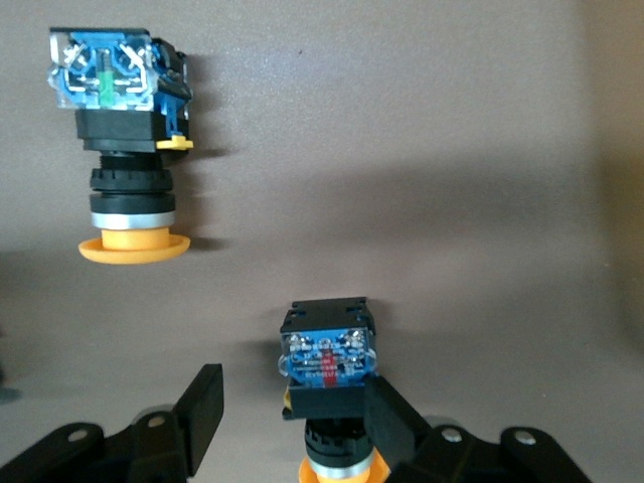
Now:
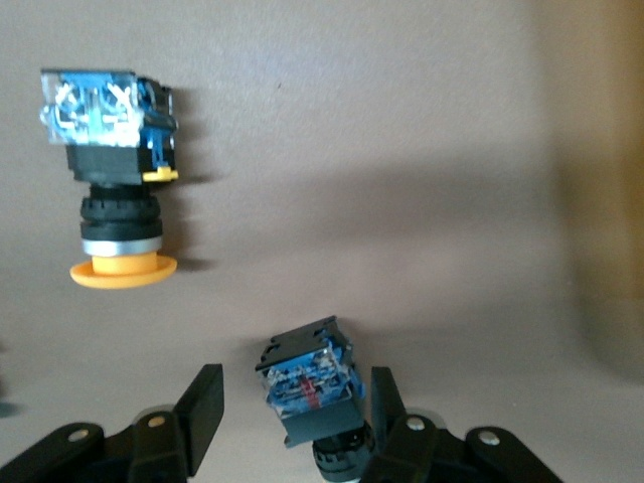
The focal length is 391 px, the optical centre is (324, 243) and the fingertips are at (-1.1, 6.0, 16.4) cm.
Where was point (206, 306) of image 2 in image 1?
[219, 288]
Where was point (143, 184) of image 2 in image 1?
[156, 152]
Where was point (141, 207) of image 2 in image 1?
[154, 179]
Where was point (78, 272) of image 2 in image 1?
[87, 247]
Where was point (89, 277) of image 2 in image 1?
[98, 251]
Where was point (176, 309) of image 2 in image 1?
[188, 291]
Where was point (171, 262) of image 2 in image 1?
[184, 239]
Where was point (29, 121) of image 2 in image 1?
[37, 91]
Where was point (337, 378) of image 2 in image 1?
[363, 362]
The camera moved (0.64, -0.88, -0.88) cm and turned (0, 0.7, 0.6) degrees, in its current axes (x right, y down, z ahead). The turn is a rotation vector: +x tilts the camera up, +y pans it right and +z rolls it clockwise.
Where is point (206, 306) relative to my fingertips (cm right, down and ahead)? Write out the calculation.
Same point in image 1: (219, 288)
Lens distortion: small
Without the rotation = (219, 288) rotated by (0, -0.7, -0.6) degrees = (214, 289)
Parallax in y = 289 − 306 = -17 px
Pixels from centre = 289 − 243 = 46 px
Depth = (focal length × move down − pixels from centre × move ahead) / parallax = (391 × (-0.88) − 46 × (-0.88)) / (-17) = (-344.08 − (-40.48)) / (-17) = -303.6 / (-17) = 17.9 cm
Right of the camera = (x − centre x) × depth / focal length = (206 − 324) × 17.9 / 391 = -5.4 cm
Down from the camera = (y − centre y) × depth / focal length = (306 − 243) × 17.9 / 391 = 2.9 cm
From the fingertips = (right, down, depth) − fingertips = (-5.4, 2.9, 17.9) − (-1.1, 6.0, 16.4) = (-4.3, -3.1, 1.5) cm
If I closed now, would that point be between the fingertips? no
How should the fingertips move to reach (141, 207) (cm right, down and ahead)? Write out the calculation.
Same point in image 1: (154, 179)
Lens distortion: small
Without the rotation = (154, 179) rotated by (0, -0.7, -0.6) degrees = (148, 180)
Parallax in y = 180 − 207 = -27 px
Pixels from centre = 180 − 243 = -63 px
Depth = (focal length × move down − pixels from centre × move ahead) / parallax = (391 × (-0.88) − (-63) × (-0.88)) / (-27) = (-344.08 − 55.44) / (-27) = -399.52 / (-27) = 14.8 cm
Right of the camera = (x − centre x) × depth / focal length = (141 − 324) × 14.8 / 391 = -6.9 cm
Down from the camera = (y − centre y) × depth / focal length = (207 − 243) × 14.8 / 391 = -1.4 cm
From the fingertips = (right, down, depth) − fingertips = (-6.9, -1.4, 14.8) − (-1.1, 6.0, 16.4) = (-5.8, -7.4, -1.6) cm
If I closed now, would that point be between the fingertips? no
